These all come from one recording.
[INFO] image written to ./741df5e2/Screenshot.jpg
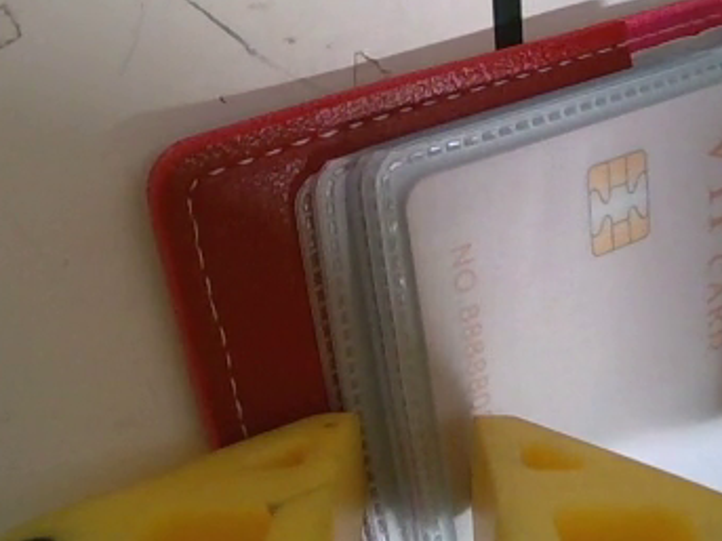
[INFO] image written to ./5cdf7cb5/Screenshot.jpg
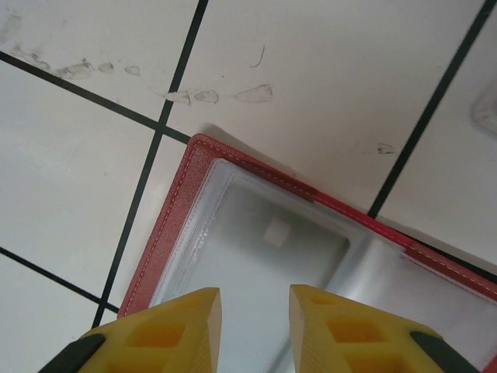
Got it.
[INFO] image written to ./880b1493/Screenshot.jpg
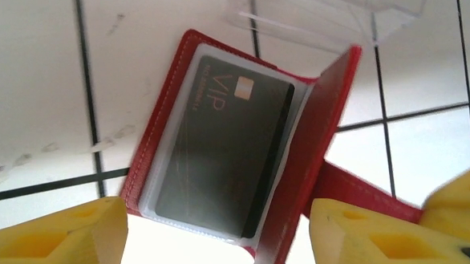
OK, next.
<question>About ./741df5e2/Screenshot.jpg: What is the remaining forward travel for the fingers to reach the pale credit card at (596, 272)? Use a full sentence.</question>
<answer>Looking down the gripper's axis, the fingertips are behind the pale credit card at (596, 272) by 1.1 centimetres.</answer>
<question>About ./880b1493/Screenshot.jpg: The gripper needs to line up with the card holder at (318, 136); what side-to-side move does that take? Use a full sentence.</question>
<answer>The side-to-side move that centers the gripper on the card holder at (318, 136) is 3.4 centimetres right.</answer>
